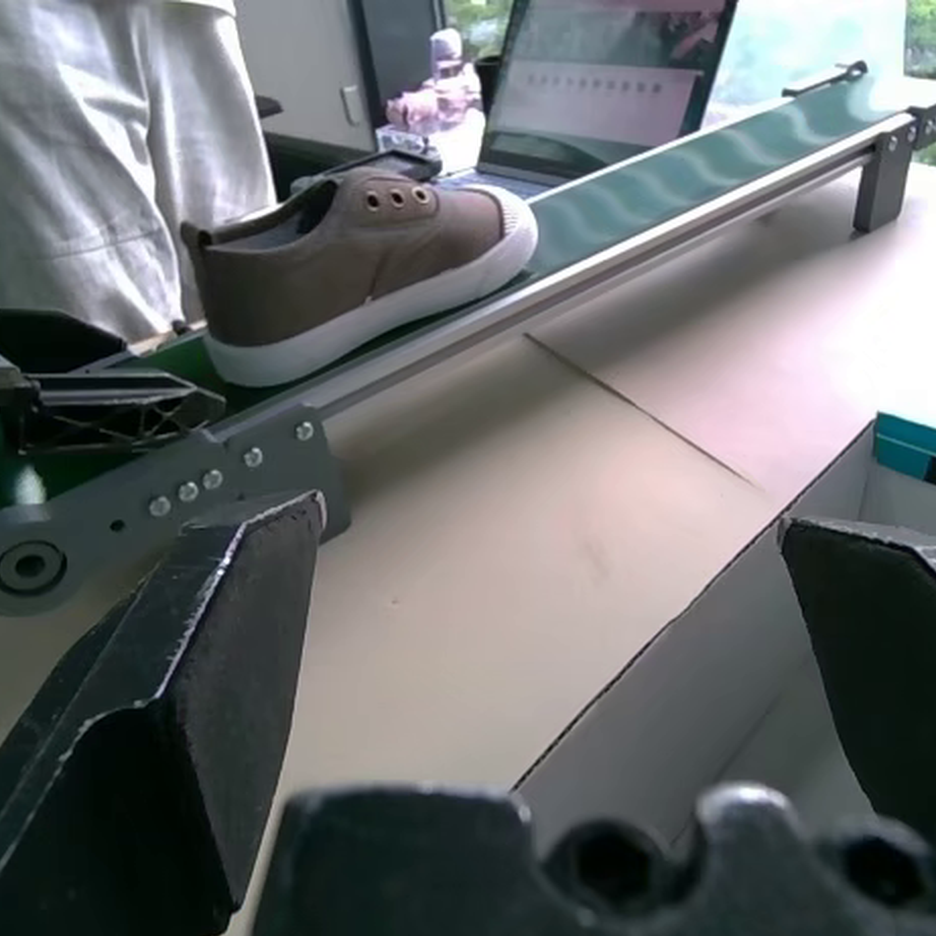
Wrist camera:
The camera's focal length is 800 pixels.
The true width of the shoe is 6 cm.
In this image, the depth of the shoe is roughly 30 cm.
